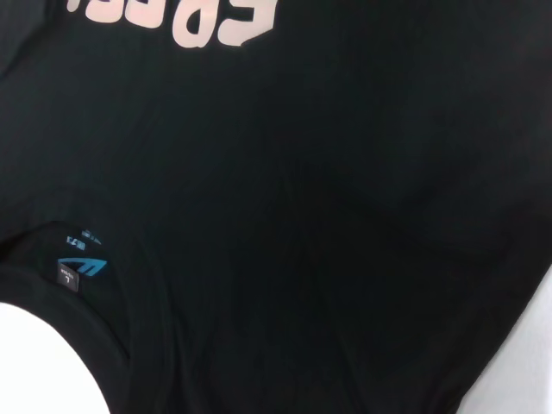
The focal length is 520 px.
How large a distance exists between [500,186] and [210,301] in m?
0.15

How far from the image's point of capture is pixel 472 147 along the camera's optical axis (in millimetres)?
217

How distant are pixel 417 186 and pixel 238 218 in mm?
93

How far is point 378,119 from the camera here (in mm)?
239

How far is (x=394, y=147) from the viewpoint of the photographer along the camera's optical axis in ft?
0.77

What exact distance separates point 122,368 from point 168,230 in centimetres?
8.0

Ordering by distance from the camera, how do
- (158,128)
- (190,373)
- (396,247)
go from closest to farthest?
(396,247), (190,373), (158,128)

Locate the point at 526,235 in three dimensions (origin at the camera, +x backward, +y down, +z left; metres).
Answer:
(-0.202, 0.010, -0.094)

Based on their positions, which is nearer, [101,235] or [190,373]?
[190,373]

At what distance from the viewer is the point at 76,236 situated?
330 mm

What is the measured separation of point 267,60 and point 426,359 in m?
0.17

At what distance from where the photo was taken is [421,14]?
23.8 cm

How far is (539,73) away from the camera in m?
0.21

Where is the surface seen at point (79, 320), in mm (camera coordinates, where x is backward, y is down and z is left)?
(-313, 67, 119)

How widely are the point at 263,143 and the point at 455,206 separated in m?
0.10

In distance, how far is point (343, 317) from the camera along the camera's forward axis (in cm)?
23.2

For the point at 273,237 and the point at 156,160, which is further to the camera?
the point at 156,160

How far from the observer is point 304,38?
26.6cm

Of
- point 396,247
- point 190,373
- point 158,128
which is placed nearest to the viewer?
point 396,247

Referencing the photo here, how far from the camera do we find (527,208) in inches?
8.00

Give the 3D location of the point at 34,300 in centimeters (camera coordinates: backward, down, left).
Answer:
(-33.6, 5.9, 15.7)

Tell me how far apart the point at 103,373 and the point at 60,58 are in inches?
8.38

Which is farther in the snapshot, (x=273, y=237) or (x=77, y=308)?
(x=77, y=308)
